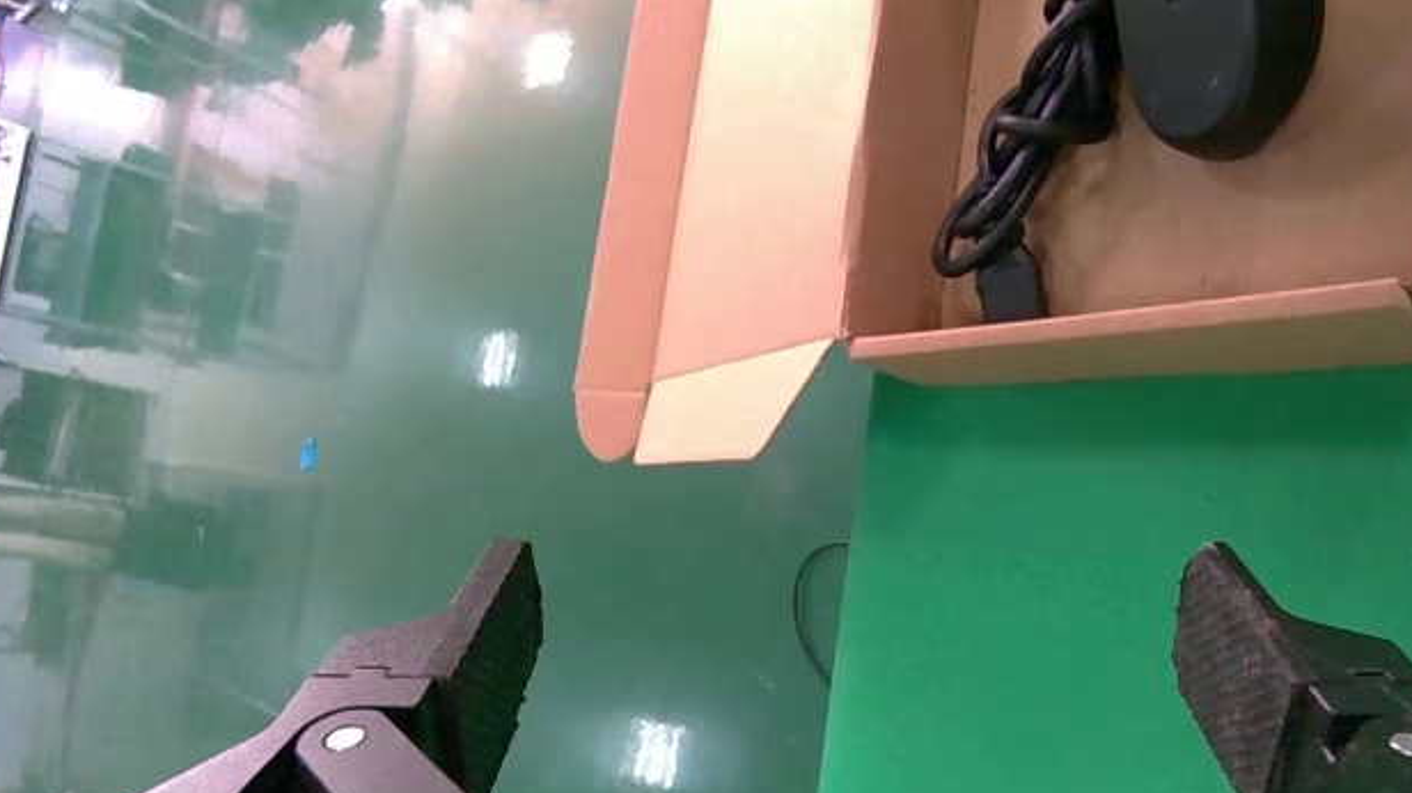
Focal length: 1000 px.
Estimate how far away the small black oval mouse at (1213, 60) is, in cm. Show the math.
True span ≈ 6.1 cm
Edges: (1124, 60), (1316, 60)
Span in pixels = 1316 − 1124 = 192 px
Depth = focal length × true span / span in pixels = 1000 × 6.1 / 192 = 31.8 cm
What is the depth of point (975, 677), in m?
0.365
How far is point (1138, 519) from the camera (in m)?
0.332
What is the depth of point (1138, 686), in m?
0.325
